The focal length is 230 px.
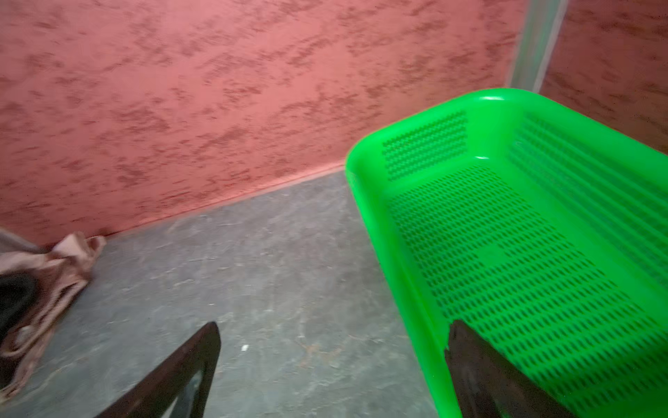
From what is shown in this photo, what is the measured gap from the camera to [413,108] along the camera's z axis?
43.9 cm

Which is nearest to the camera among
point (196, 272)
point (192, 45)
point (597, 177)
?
point (597, 177)

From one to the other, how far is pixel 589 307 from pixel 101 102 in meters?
0.699

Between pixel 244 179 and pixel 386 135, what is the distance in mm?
331

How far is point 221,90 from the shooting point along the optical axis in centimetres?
39.0

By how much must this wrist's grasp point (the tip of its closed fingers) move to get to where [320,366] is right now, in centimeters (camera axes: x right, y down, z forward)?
(-1.0, 12.8, 17.9)

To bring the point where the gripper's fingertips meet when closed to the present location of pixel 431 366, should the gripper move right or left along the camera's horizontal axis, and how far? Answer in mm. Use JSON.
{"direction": "right", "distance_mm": 75}

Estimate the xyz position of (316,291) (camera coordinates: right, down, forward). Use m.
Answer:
(-0.019, 0.118, 0.332)

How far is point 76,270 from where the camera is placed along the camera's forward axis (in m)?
0.484

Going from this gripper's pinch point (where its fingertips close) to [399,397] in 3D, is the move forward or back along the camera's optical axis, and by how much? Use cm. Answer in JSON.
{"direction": "forward", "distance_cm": 14.2}

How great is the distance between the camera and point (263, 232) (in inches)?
17.14

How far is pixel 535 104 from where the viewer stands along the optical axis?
0.300 meters

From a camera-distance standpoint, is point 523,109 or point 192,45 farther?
point 192,45

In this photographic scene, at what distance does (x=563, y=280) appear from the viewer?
24.8 cm

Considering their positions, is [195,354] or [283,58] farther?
[283,58]

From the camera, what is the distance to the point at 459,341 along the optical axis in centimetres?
8.7

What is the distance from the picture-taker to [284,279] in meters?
0.360

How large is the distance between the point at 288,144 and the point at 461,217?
33.0 centimetres

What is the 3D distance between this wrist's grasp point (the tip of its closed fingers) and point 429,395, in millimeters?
211

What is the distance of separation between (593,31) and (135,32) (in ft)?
2.011

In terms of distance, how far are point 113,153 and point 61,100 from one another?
0.102 m

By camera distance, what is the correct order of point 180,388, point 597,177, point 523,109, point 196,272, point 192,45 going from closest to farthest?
point 180,388 → point 597,177 → point 523,109 → point 192,45 → point 196,272

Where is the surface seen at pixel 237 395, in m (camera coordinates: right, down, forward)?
(-0.110, 0.216, 0.280)

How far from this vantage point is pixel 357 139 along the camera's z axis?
0.476 metres

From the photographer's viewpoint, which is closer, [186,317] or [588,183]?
[588,183]

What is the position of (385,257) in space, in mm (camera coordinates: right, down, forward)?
(54, 51, 231)

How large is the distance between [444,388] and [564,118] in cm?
30.7
